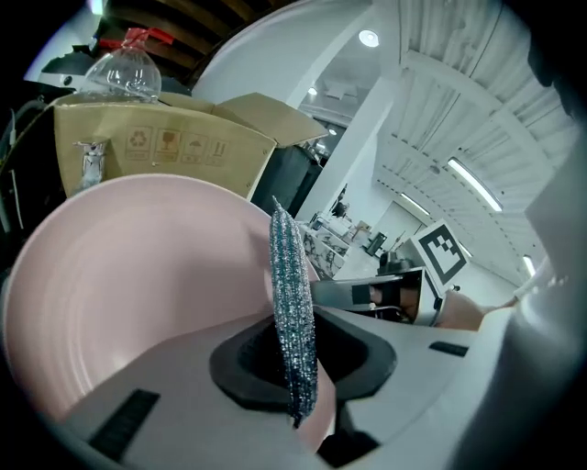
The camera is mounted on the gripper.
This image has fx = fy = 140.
Is the spot at pixel x=283, y=340 nearer the camera than the spot at pixel x=416, y=272 is?
Yes
Report the depth value at the scrubber at x=292, y=321.
7.4 cm
How far from the camera would you say the spot at pixel x=251, y=249 is?
14.0 cm
